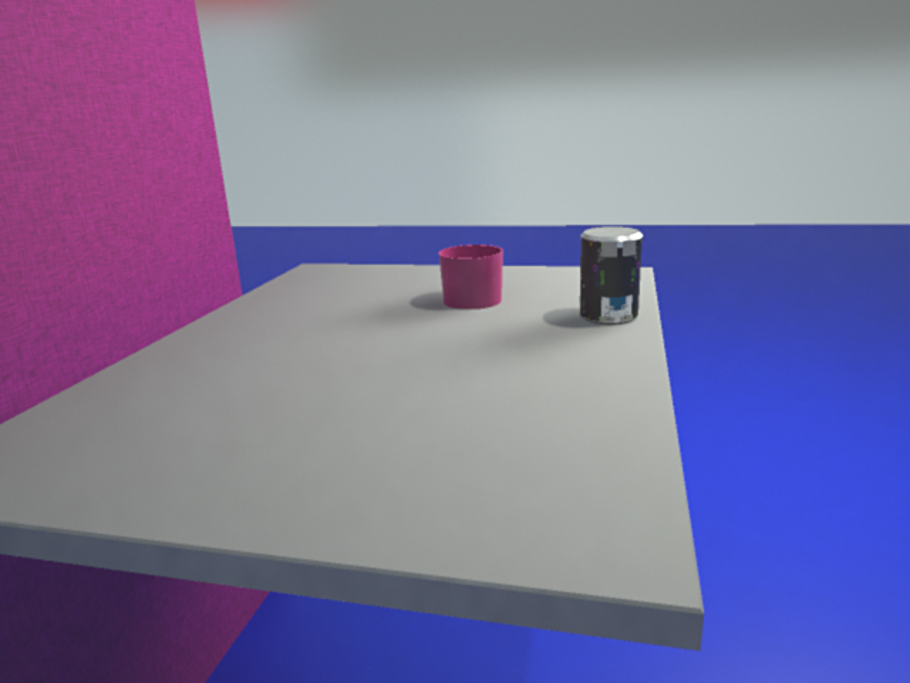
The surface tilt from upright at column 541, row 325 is 90°.
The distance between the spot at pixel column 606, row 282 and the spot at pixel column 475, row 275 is 180 mm.
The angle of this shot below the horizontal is 20°.
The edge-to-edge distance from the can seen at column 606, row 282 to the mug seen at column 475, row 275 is 117 mm.
